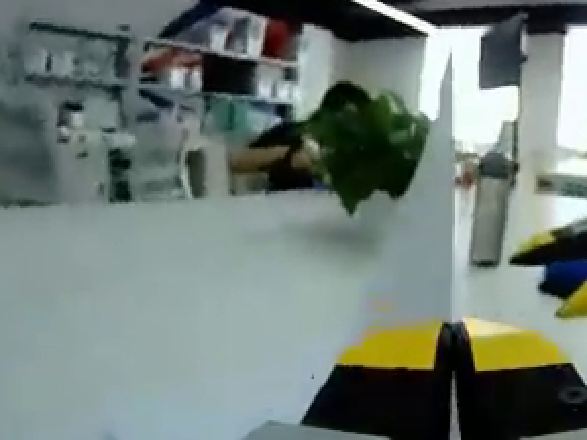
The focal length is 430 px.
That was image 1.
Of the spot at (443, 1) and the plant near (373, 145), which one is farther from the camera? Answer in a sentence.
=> The spot at (443, 1) is more distant.
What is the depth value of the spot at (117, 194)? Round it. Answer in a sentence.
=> It's 117 inches away.
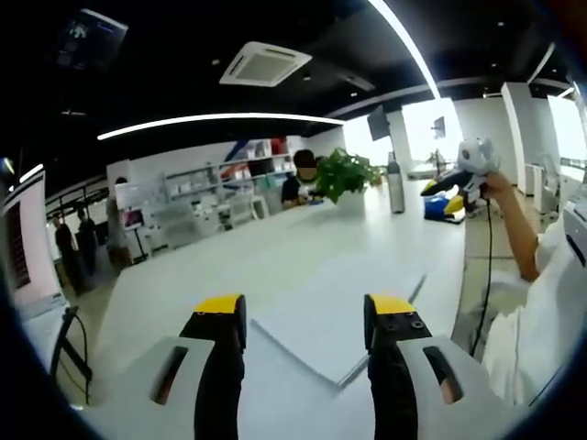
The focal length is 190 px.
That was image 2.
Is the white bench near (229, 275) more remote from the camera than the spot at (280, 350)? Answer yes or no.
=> Yes.
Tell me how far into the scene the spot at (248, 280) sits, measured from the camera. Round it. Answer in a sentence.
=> I'd estimate 20 inches.
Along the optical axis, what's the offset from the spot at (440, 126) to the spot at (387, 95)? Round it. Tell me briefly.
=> By about 76 inches.
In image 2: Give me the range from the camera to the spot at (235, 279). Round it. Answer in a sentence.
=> That's 20 inches.
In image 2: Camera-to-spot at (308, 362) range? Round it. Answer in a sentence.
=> That's 8 inches.
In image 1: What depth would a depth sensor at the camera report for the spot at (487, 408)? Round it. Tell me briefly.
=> Close to 3 inches.
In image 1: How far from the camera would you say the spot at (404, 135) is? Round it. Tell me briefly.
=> Around 34 inches.
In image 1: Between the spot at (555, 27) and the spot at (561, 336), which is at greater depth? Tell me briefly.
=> The spot at (555, 27).
